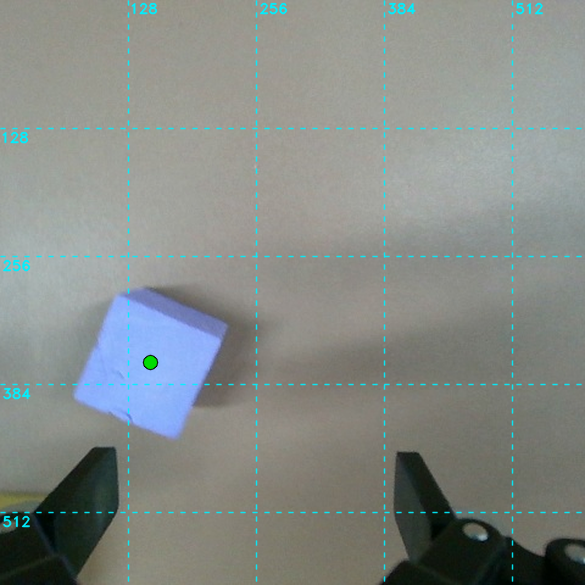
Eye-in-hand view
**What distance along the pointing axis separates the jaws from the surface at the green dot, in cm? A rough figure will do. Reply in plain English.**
Along the gripper's pointing direction, the surface at the green dot lies ahead of the fingertips by 8 centimeters.

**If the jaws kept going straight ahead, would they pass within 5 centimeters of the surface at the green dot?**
No

